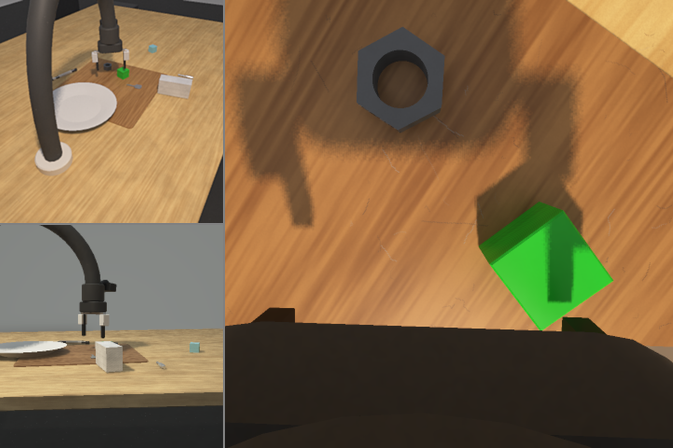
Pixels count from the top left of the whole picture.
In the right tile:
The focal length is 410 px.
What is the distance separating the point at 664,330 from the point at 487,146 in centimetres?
11.6

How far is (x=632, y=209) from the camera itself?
0.596 ft

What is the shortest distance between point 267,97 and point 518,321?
0.146 meters

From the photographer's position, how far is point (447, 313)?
7.26 inches

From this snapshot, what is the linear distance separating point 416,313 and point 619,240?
95 mm

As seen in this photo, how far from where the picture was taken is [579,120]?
17.4 centimetres

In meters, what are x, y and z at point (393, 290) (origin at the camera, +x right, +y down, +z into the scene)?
(-0.025, 0.030, 0.181)

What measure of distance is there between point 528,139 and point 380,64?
0.221 feet

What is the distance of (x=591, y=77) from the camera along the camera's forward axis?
6.77 inches

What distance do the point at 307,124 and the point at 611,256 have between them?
14.3 centimetres

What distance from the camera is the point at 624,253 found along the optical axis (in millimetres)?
185

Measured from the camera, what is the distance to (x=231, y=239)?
17.3 centimetres

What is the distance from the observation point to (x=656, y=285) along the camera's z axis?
0.616 feet

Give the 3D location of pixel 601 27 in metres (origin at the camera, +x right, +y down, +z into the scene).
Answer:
(0.061, -0.079, 0.169)

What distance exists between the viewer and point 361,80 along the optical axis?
0.150 meters

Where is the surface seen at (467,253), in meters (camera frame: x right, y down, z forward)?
(0.008, 0.013, 0.180)

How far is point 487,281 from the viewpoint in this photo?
0.600 feet

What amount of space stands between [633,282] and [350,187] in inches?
5.18
